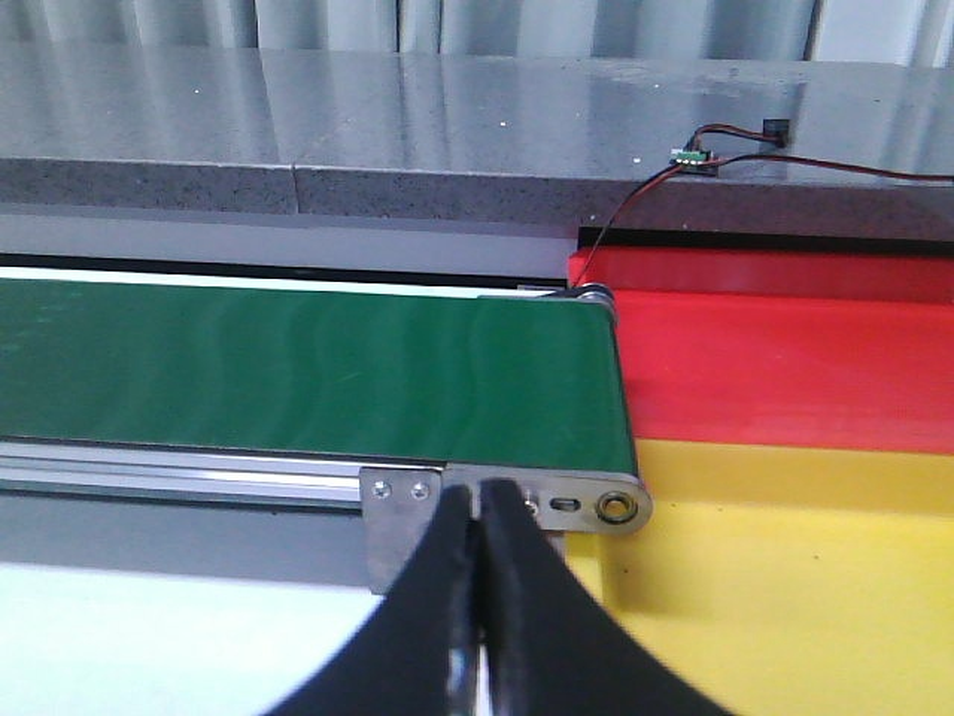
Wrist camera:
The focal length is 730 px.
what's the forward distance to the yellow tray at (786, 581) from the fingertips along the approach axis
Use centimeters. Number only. 17.0
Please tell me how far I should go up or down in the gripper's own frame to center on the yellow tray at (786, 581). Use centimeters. 14.1 down
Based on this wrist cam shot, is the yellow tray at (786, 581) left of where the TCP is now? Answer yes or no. no
